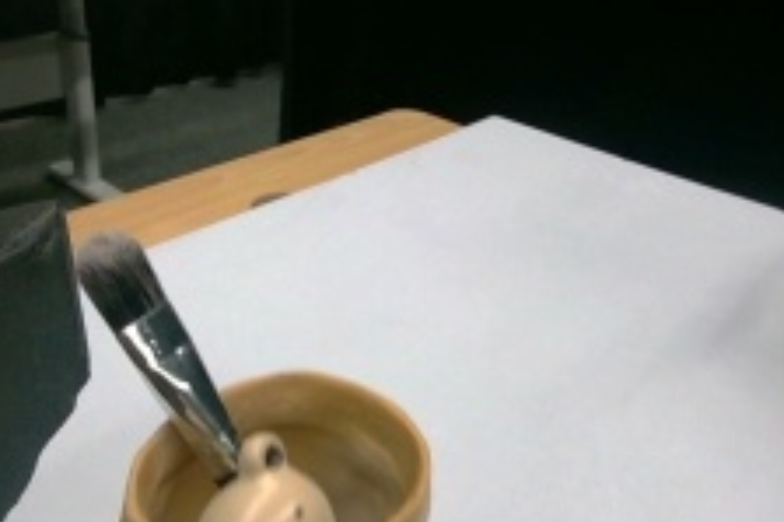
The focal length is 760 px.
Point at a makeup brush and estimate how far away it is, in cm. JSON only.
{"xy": [113, 268], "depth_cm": 18.7}
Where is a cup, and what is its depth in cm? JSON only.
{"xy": [355, 443], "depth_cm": 21.8}
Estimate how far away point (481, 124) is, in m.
0.664
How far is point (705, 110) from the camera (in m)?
0.890
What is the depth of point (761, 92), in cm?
84.0
